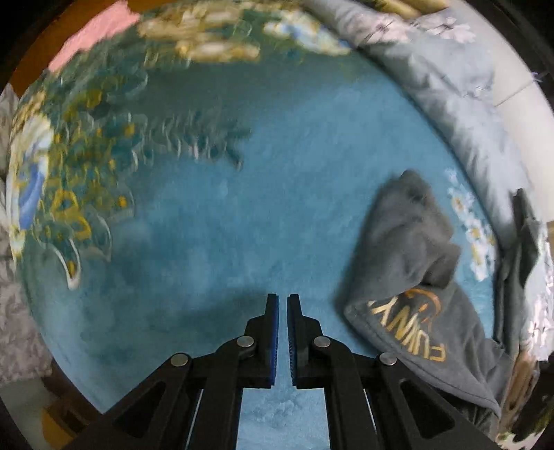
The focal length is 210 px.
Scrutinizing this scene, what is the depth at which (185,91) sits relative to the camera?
15.2 cm

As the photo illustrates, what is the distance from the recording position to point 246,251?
0.448ft

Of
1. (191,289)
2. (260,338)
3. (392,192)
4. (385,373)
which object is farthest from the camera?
(392,192)

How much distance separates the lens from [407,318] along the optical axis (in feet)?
0.44

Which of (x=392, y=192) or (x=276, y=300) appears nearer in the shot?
(x=276, y=300)

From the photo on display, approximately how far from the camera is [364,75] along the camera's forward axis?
0.736ft

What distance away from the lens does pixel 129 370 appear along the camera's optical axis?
0.316 feet

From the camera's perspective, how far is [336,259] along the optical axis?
152mm

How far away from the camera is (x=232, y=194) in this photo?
0.472ft

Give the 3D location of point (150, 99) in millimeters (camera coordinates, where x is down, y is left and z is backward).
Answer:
(-135, 125, -142)

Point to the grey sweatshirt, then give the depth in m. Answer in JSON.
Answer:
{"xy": [408, 277], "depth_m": 0.135}

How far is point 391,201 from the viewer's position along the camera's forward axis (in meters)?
0.16

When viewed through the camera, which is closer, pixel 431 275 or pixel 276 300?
pixel 276 300

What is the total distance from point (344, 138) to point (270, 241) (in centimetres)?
12.8

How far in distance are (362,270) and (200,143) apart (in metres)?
0.16

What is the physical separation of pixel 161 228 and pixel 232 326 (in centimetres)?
7.9

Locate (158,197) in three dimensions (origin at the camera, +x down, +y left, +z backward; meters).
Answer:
(-0.030, 0.085, -0.130)

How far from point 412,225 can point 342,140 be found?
0.10m
